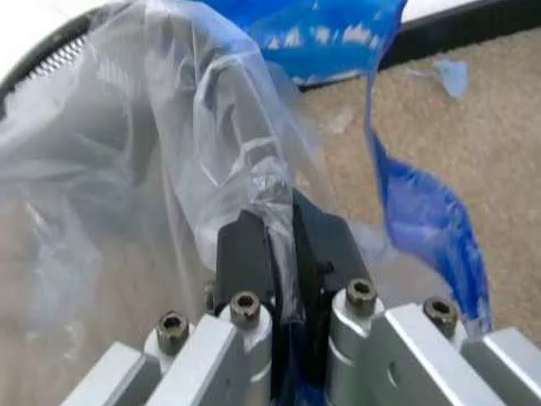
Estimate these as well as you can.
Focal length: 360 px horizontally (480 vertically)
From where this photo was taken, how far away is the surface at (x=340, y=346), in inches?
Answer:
3.5 in.
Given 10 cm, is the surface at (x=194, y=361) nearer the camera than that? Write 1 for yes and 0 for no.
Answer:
1
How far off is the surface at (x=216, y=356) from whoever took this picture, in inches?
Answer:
2.8 in.
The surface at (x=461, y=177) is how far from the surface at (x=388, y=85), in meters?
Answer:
0.140 m.
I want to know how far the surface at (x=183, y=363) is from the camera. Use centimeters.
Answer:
6.8 cm.
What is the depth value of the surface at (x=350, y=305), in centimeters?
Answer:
9.0 cm.
